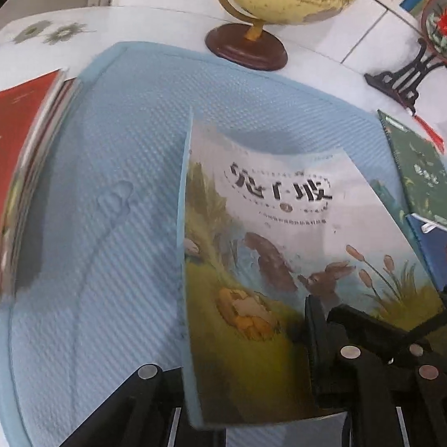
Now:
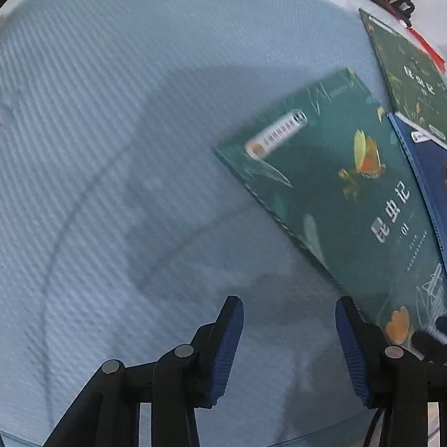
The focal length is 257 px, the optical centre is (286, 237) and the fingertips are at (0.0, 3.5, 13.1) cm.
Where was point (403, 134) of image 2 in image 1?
[417, 229]
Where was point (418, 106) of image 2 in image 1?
[426, 201]
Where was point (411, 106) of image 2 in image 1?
[422, 203]
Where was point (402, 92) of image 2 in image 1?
[414, 192]
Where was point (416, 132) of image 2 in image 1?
[425, 224]
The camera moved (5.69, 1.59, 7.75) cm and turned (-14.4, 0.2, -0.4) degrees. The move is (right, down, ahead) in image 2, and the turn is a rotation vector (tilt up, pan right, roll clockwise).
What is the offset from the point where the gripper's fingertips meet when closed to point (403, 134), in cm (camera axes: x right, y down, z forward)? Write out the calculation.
Match in image 1: (417, 229)
Lens distortion: too large to triangulate
Estimated depth ≈ 22.2 cm
Right of the camera ≈ 11.7 cm
Down from the camera ≈ -10.3 cm
From the fingertips = (right, down, depth) - fingertips = (11.7, -10.3, 22.2) - (0.0, 3.5, 13.1) = (11.7, -13.8, 9.1) cm
Is that point where the fingertips would close? no
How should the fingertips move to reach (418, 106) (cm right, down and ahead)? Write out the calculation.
Match in image 1: (426, 201)
Lens distortion: too large to triangulate
Estimated depth ≈ 24.1 cm
Right of the camera ≈ 15.3 cm
Down from the camera ≈ -15.2 cm
From the fingertips = (right, down, depth) - fingertips = (15.3, -15.2, 24.1) - (0.0, 3.5, 13.1) = (15.3, -18.7, 11.0) cm
Is that point where the fingertips would close? no
